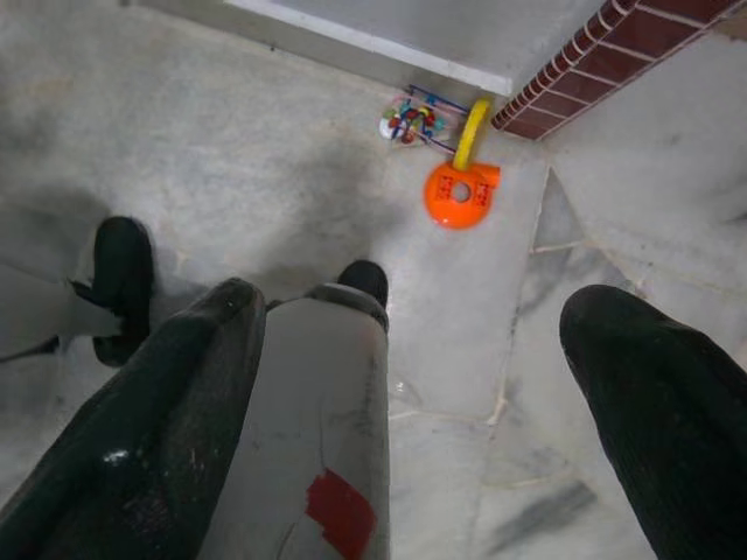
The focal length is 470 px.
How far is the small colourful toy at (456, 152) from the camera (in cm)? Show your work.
Actual span: about 17.5 cm
Edge pixels: (416, 86), (490, 207)
Span in the image = sqrt((490 - 416)^2 + (207 - 86)^2) = 142 px
Depth = focal length * actual span / span in the image = 470 * 17.5 / 142 = 57.9 cm
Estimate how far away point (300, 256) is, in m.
0.623
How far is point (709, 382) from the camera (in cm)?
6.4
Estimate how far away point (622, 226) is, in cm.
62.5
